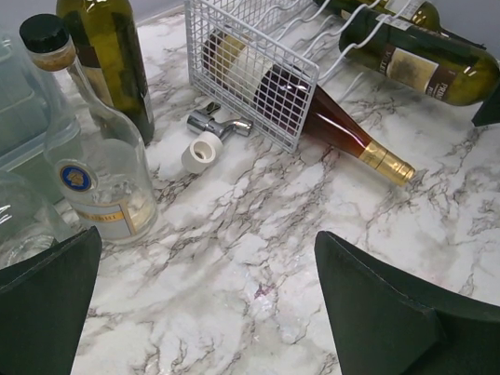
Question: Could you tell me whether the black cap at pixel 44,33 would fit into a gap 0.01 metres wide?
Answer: no

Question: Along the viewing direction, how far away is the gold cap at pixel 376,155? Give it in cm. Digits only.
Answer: 44.7

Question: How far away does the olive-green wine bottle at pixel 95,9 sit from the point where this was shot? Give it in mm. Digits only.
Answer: 338

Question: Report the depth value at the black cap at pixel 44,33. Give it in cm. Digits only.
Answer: 22.8

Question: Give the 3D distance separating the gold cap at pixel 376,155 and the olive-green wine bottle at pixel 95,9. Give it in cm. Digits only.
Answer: 35.0

